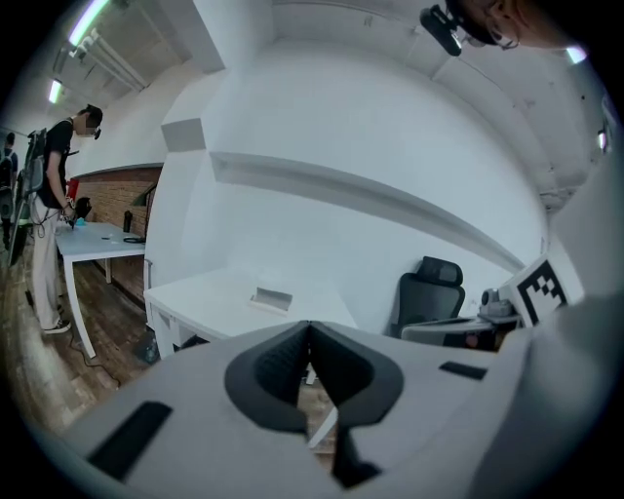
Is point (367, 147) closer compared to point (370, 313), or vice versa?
point (367, 147)

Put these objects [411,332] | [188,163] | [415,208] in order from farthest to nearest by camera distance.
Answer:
[415,208], [188,163], [411,332]

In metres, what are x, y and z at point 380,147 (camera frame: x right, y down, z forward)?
(0.419, -0.622, 0.740)

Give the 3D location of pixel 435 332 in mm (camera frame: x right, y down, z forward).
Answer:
(132, 89, 117)

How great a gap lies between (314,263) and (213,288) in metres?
0.589

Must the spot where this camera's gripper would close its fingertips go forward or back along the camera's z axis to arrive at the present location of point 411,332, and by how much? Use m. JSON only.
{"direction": "forward", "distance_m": 0.030}

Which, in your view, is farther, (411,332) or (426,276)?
(426,276)

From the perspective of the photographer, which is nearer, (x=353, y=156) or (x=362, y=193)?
(x=353, y=156)

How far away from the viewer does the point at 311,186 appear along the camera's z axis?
908 mm

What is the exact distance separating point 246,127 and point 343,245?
0.991 meters

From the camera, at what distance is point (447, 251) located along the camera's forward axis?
944 millimetres

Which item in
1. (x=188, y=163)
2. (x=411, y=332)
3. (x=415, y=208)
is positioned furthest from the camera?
(x=415, y=208)

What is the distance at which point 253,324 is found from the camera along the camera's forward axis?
1.401 feet

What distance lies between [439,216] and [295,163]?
3.648ft

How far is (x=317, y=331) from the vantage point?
0.085m

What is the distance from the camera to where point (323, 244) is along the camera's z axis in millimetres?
929

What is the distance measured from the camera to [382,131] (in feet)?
2.397

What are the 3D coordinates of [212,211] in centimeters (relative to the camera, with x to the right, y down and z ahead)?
(-70.5, -27.5, 90.9)

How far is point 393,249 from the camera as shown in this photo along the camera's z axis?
3.075 ft

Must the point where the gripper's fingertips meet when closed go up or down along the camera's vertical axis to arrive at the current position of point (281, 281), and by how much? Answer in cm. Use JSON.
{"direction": "down", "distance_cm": 15.0}

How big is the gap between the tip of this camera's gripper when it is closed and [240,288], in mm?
666

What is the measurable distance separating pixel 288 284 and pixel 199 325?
58.9 cm

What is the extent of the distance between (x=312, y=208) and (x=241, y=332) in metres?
0.774

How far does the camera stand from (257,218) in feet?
3.005

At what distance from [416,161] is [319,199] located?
0.697 metres

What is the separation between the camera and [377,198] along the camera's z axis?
3.007 ft

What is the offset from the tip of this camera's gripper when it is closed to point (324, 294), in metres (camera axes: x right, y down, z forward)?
(0.068, 0.221, 0.758)
